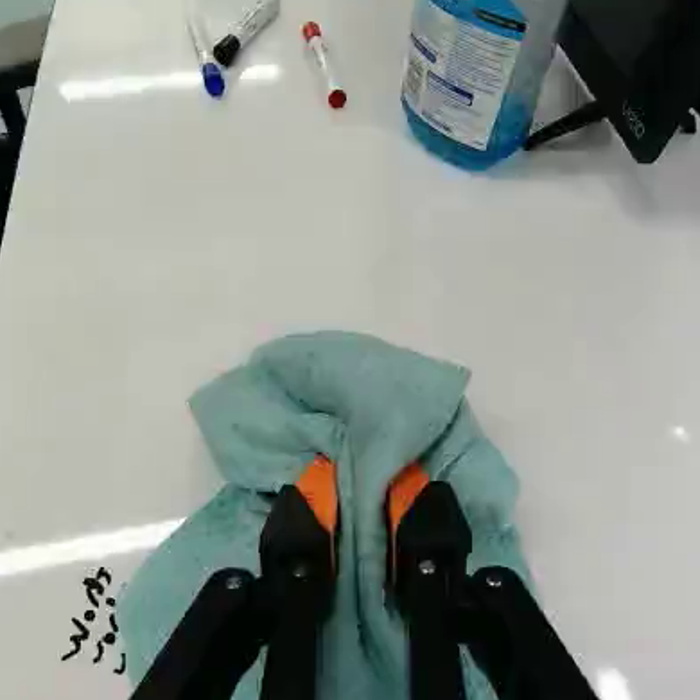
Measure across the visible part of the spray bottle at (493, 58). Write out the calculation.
Physical span ≈ 10.2 cm
Edge pixels: (409, 49), (550, 64)
Apparent span = √((550 − 409)² + (64 − 49)²) = 142 px
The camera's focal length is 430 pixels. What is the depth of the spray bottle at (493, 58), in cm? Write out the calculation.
Depth = focal length × physical span ÷ apparent span = 430 × 10.2 ÷ 142 = 30.9 cm
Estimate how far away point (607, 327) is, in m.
0.28
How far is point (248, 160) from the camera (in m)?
0.35
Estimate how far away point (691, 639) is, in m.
0.21
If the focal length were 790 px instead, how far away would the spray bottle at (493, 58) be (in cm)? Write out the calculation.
Depth = focal length × physical span ÷ apparent span = 790 × 10.2 ÷ 142 = 56.7 cm
